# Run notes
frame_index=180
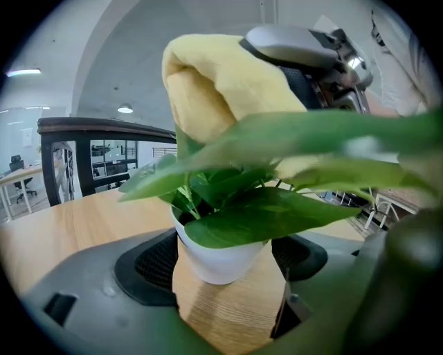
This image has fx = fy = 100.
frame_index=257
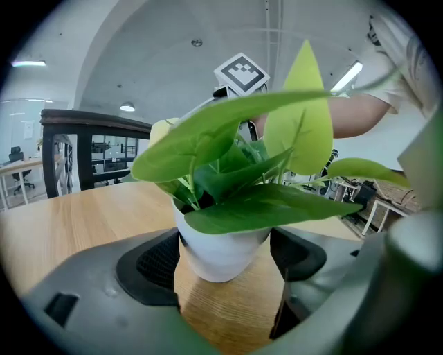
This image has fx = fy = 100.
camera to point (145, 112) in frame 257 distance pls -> Approx. 462.8 centimeters.
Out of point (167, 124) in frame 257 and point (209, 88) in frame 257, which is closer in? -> Point (167, 124) in frame 257.
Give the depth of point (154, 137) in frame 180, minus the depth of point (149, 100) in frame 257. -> -313.1 centimeters.
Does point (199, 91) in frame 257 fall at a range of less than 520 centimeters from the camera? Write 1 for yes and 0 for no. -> 1
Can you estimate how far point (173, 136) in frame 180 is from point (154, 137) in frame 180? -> Approx. 13.3 centimeters.
